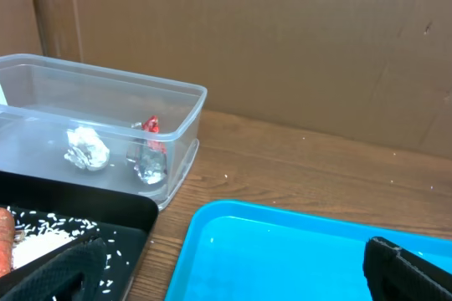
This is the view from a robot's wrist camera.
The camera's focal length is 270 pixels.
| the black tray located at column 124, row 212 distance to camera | 11 inches |
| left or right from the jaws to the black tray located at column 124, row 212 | left |
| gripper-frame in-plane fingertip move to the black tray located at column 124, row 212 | left by 5 inches, down by 5 inches |
